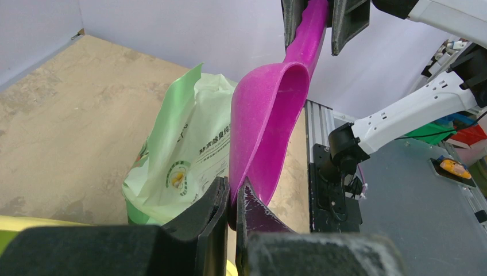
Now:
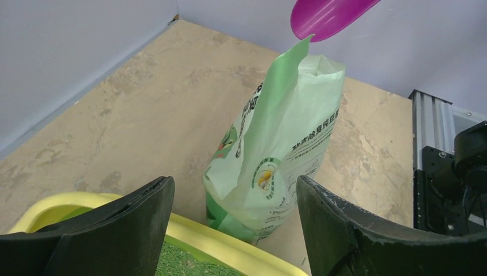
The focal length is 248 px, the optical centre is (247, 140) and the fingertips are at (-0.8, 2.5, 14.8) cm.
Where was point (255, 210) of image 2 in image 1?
[171, 206]
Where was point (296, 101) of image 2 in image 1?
[198, 113]
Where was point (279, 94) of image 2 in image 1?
[179, 108]
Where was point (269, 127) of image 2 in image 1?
[173, 135]
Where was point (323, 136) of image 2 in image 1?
[225, 140]
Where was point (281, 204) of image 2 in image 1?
[194, 200]
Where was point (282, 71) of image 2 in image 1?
[180, 91]
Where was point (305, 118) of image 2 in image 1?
[208, 126]
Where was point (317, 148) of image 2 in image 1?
[222, 151]
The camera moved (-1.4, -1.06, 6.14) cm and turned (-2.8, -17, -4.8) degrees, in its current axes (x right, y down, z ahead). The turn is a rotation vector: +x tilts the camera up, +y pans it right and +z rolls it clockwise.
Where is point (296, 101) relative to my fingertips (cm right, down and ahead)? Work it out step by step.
Same point in image 1: (198, 113)
Lens distortion: small
Without the rotation = (198, 113) rotated by (2.8, 17, 4.8) degrees = (275, 100)
Disparity in x = 275 − 296 = -21 px
Pixels from centre = 275 − 247 = 28 px
Depth = (focal length × move right − pixels from centre × move ahead) / disparity = (248 × (-1.4) − 28 × 6.14) / (-21) = (-347.2 − 171.92) / (-21) = -519.12 / (-21) = 24.7 cm
Right of the camera = (x − centre x) × depth / focal length = (296 − 247) × 24.7 / 248 = 4.9 cm
Down from the camera = (y − centre y) × depth / focal length = (101 − 140) × 24.7 / 248 = -3.9 cm
From the fingertips = (right, down, depth) − fingertips = (4.9, -3.9, 24.7) − (-0.8, 2.5, 14.8) = (5.7, -6.4, 9.9) cm
Between the fingers? no
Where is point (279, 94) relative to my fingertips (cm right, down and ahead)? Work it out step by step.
Same point in image 1: (179, 108)
Lens distortion: small
Without the rotation = (179, 108) rotated by (2.8, 17, 4.8) degrees = (257, 94)
Disparity in x = 257 − 279 = -22 px
Pixels from centre = 257 − 247 = 10 px
Depth = (focal length × move right − pixels from centre × move ahead) / disparity = (248 × (-1.4) − 10 × 6.14) / (-22) = (-347.2 − 61.4) / (-22) = -408.6 / (-22) = 18.6 cm
Right of the camera = (x − centre x) × depth / focal length = (279 − 247) × 18.6 / 248 = 2.4 cm
Down from the camera = (y − centre y) × depth / focal length = (94 − 140) × 18.6 / 248 = -3.5 cm
From the fingertips = (right, down, depth) − fingertips = (2.4, -3.5, 18.6) − (-0.8, 2.5, 14.8) = (3.2, -6.0, 3.8) cm
Between the fingers? no
